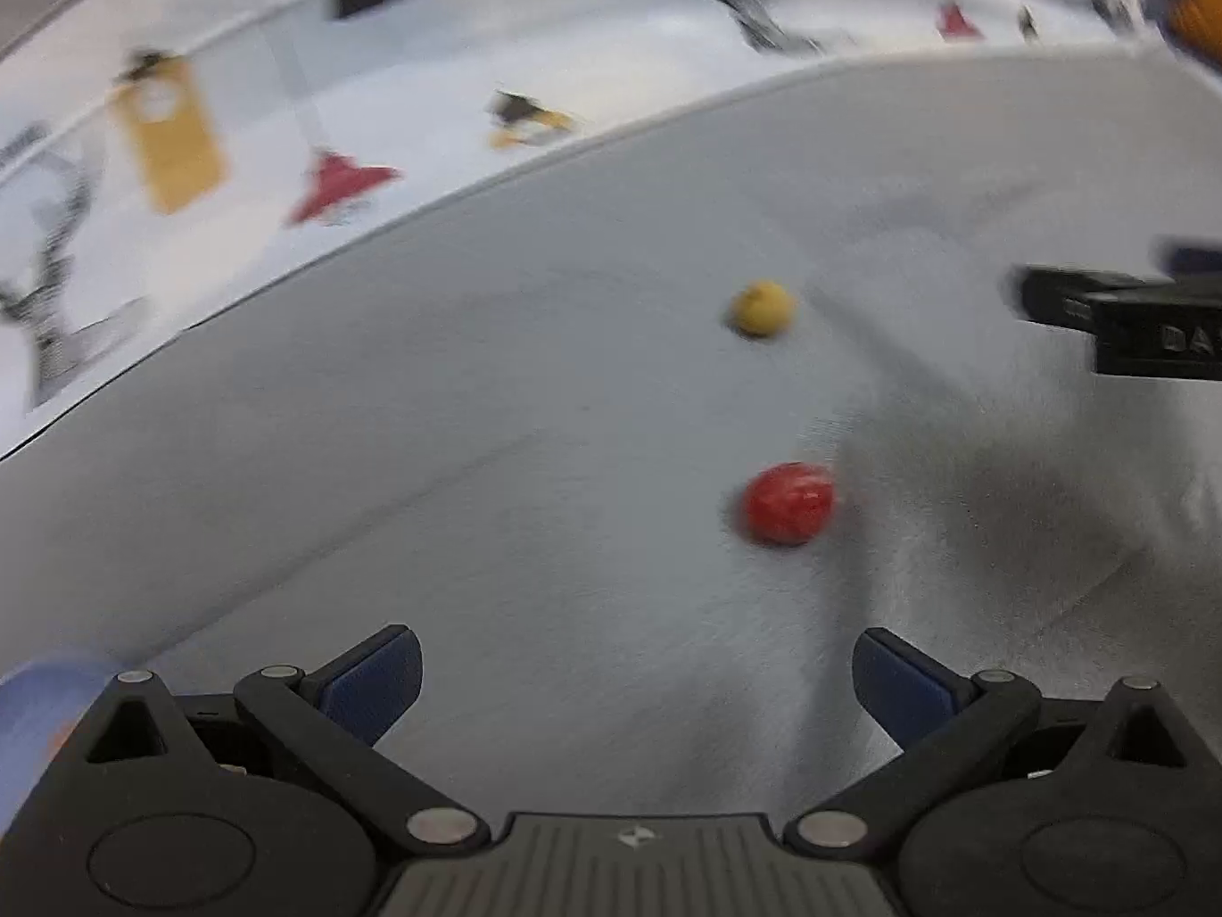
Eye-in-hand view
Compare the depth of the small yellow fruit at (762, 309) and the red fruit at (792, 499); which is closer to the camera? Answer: red fruit
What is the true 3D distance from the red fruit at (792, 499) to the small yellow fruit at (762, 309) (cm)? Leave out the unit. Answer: 10.6
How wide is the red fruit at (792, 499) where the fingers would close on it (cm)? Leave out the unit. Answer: 3.3
